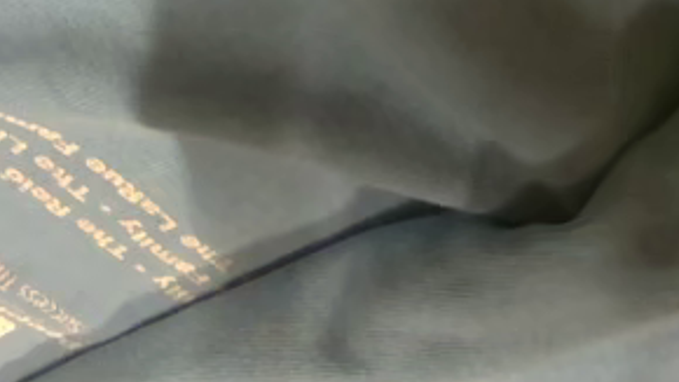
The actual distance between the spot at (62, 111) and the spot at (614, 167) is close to 96 millimeters.
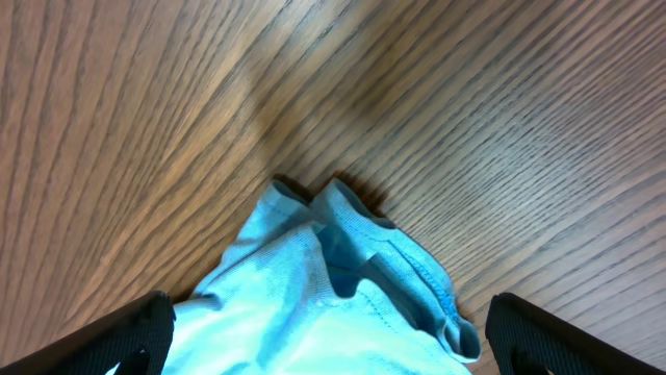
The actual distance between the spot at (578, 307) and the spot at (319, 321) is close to 143 millimeters.
